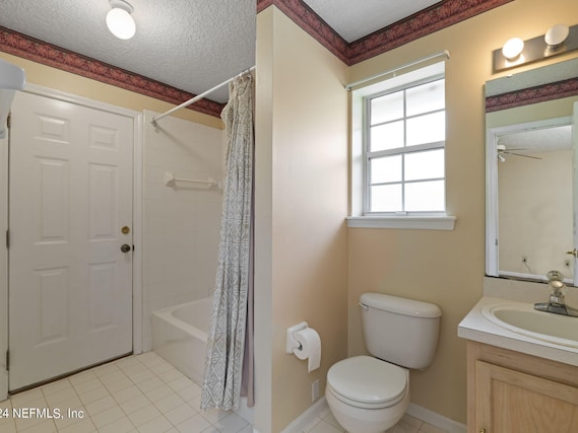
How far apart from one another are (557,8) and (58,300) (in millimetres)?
3422

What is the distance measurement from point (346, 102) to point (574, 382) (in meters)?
1.80

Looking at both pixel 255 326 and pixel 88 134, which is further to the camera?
pixel 88 134

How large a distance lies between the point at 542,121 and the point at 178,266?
280 cm

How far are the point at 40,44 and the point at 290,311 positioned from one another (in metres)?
2.47

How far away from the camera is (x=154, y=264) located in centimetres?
256

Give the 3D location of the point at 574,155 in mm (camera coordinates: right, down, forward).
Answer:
(1283, -273, 1240)

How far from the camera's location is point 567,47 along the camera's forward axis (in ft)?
4.15

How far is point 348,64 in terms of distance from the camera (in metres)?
2.00

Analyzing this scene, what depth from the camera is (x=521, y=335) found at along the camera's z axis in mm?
975

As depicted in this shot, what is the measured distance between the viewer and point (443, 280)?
158 cm

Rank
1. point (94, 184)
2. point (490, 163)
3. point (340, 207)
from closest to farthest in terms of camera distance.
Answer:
point (490, 163) → point (340, 207) → point (94, 184)

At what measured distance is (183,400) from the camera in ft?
6.09

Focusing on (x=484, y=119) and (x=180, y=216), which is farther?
(x=180, y=216)

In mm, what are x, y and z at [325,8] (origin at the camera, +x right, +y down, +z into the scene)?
(213, -1203, 1637)

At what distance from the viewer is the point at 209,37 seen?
1.91 meters

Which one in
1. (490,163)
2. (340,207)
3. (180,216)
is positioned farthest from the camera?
(180,216)

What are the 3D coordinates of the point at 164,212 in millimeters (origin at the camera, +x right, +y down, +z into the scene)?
(-1133, -36, 2615)

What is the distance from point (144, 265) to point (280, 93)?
6.25 feet

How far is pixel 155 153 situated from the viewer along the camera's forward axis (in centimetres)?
256

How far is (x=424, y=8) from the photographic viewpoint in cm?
163

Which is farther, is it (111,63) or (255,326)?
(111,63)

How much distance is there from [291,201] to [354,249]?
0.66m
